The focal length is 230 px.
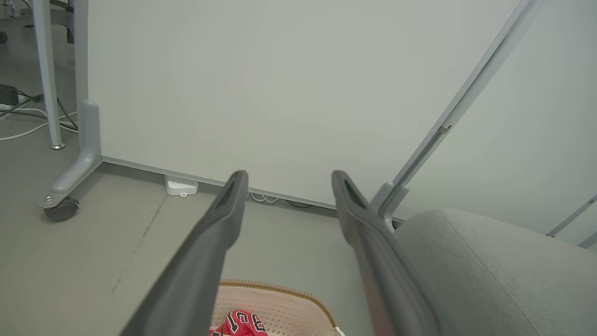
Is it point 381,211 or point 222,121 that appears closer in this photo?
point 222,121

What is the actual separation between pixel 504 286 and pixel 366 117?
49.4 centimetres

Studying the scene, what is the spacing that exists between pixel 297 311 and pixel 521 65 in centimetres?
91.5

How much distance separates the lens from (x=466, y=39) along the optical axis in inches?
23.26

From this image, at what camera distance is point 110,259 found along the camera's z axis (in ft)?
1.66

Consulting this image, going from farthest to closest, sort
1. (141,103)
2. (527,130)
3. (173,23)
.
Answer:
(527,130)
(141,103)
(173,23)

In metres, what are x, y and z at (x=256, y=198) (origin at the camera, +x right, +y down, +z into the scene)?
(-0.153, 0.140, 0.857)

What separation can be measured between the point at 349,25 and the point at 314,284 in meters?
0.70

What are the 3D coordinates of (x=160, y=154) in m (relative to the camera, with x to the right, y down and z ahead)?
(-0.403, -0.020, 0.668)

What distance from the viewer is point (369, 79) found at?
620 millimetres

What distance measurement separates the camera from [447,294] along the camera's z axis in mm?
464

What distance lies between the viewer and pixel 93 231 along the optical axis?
54.2 centimetres

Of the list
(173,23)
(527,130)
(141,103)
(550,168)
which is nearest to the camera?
(173,23)

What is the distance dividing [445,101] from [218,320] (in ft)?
2.68

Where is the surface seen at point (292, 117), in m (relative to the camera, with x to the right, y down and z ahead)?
(-0.014, -0.124, 0.654)

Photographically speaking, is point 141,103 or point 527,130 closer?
point 141,103

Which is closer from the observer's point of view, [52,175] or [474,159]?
[52,175]

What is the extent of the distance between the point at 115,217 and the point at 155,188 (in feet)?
0.49

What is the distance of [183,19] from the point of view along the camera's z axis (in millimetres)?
494

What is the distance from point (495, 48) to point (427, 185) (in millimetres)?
497

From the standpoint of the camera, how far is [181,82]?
566 millimetres

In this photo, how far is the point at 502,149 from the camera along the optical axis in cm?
81.8

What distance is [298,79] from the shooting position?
59.7 centimetres
